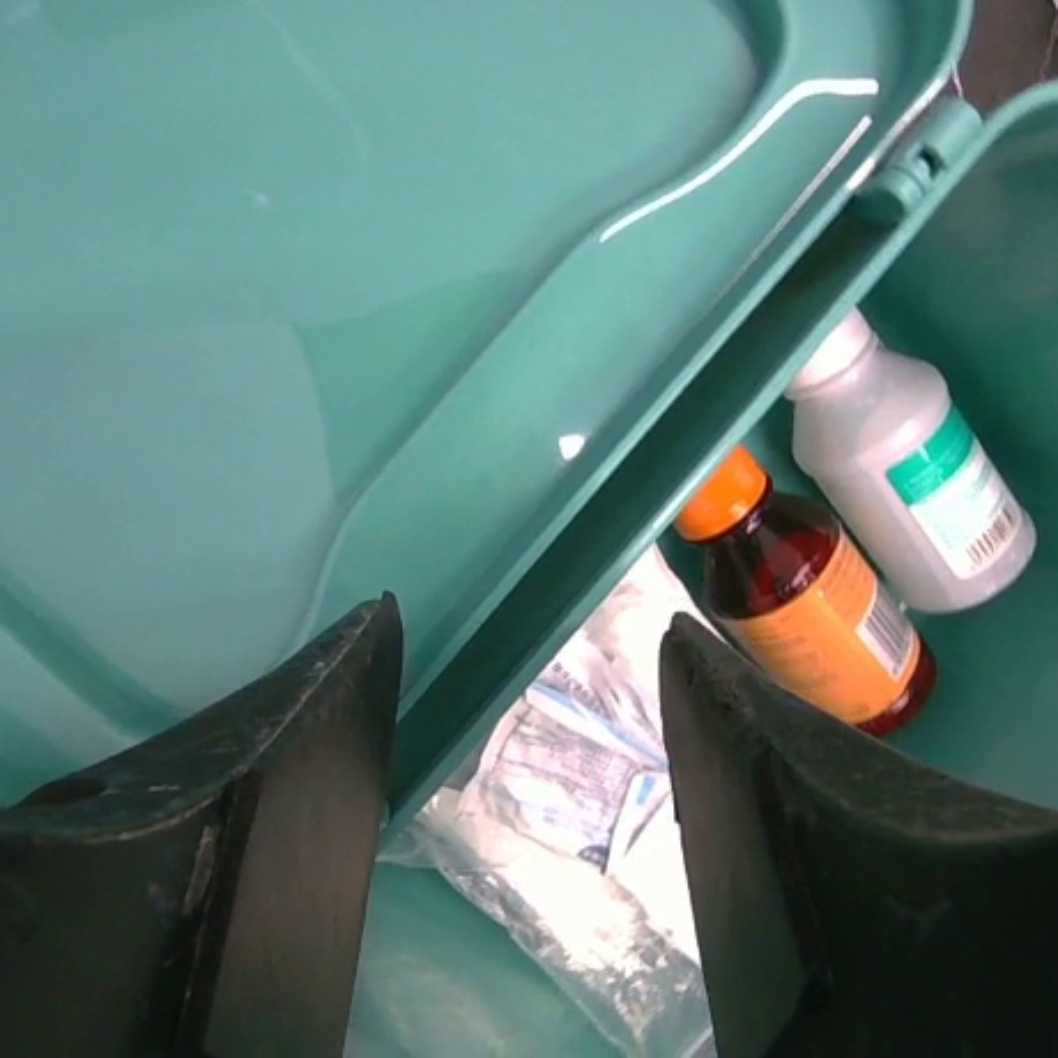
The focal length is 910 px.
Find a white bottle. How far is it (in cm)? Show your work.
Location: (884, 438)
Opposite edges: (841, 516), (965, 421)
Apparent size = √((965 − 841)² + (516 − 421)²) = 156 px
True size ≈ 4.2 cm
Distance from the camera = focal length × true size ÷ apparent size = 910 × 4.2 ÷ 156 = 24.5 cm
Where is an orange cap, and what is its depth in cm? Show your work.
Location: (734, 484)
Opposite edges: (684, 537), (758, 464)
Apparent size = √((758 − 684)² + (537 − 464)²) = 104 px
True size ≈ 2.8 cm
Distance from the camera = focal length × true size ÷ apparent size = 910 × 2.8 ÷ 104 = 24.5 cm
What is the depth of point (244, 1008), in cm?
7.5
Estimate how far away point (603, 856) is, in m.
0.21
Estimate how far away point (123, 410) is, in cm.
15.4
